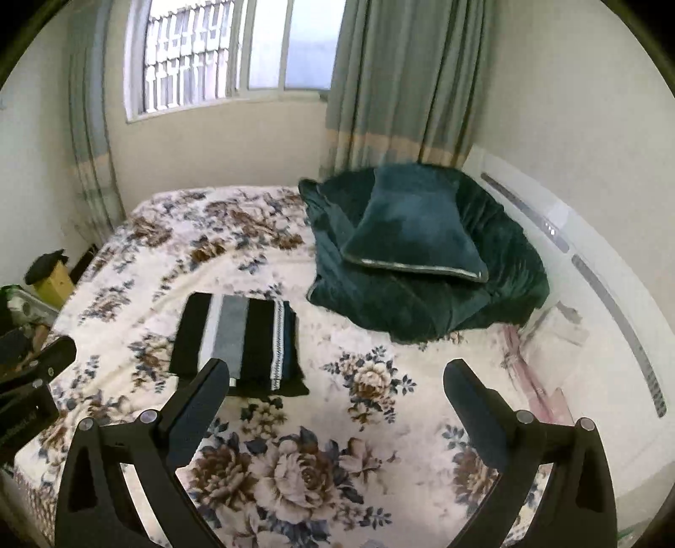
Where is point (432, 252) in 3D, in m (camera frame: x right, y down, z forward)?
(0.221, -0.073, 0.579)

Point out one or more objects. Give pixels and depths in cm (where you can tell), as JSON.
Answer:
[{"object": "bedspread", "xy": [321, 463], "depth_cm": 41.4}, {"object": "white headboard", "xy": [590, 253]}, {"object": "pillow", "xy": [418, 228], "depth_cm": 62.3}]

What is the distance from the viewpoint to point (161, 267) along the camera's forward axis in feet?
2.376

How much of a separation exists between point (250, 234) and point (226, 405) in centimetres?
61.9

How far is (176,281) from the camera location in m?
0.688

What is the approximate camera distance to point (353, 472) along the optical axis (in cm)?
40.5

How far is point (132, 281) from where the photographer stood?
0.662 meters

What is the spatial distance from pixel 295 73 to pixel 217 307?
1.340 metres

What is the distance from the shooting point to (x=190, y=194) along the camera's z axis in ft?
3.635

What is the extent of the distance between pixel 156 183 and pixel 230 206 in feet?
2.604

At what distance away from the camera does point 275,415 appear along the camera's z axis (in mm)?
474

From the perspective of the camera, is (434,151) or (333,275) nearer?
(333,275)

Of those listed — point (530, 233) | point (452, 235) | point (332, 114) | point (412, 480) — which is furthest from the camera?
point (332, 114)

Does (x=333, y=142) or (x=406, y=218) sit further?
(x=333, y=142)

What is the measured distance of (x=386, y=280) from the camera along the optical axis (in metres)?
0.629

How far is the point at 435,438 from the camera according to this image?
1.526 feet

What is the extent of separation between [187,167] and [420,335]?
1516mm

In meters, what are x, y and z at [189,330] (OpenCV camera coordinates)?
(-0.331, 0.105, 0.509)
